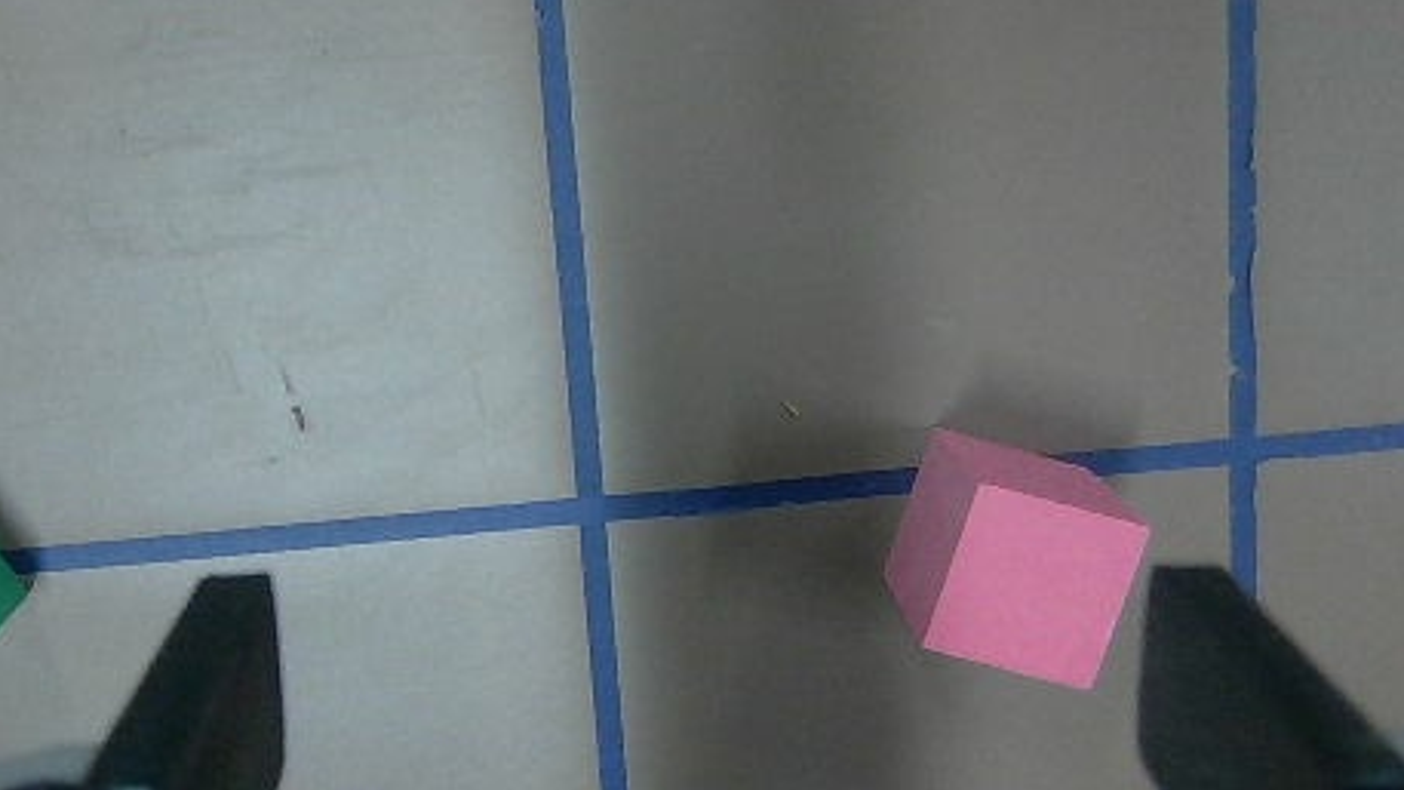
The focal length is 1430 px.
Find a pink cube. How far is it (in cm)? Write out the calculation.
Pixel: (1015, 560)
Endpoints: (900, 523), (1125, 598)
Span in the image = √((1125 - 900)² + (598 - 523)²) = 237 px
Physical span ≈ 7.8 cm
Depth = focal length × physical span / span in the image = 1430 × 7.8 / 237 = 47.1 cm
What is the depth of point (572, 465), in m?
0.52
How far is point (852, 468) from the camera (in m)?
0.52
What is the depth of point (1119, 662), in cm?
52.9
